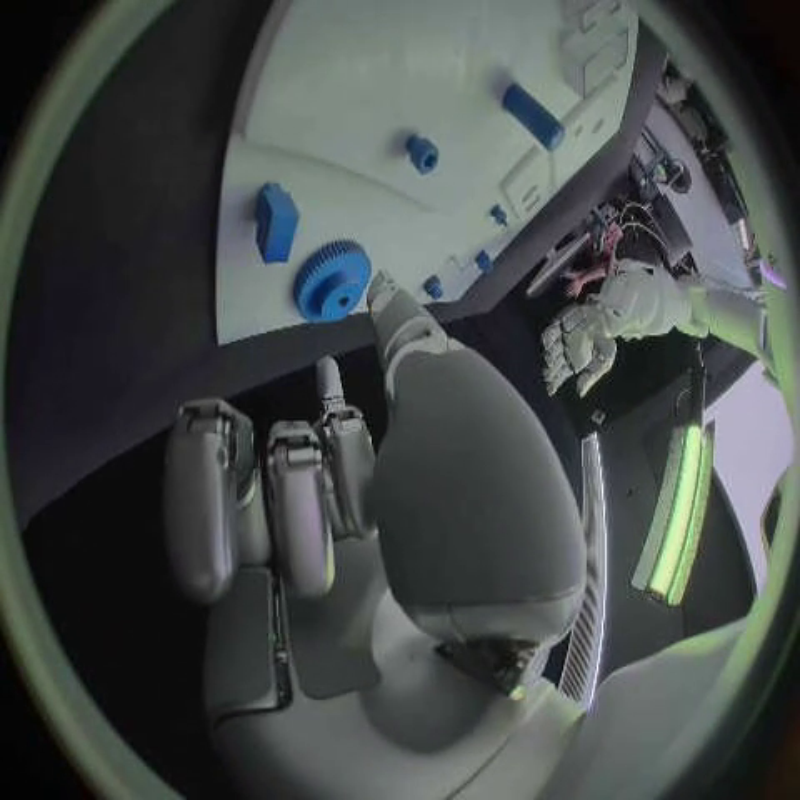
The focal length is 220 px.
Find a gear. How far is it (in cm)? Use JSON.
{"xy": [334, 277], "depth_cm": 13.9}
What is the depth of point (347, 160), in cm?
8.0
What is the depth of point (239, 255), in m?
0.093
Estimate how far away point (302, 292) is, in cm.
13.4
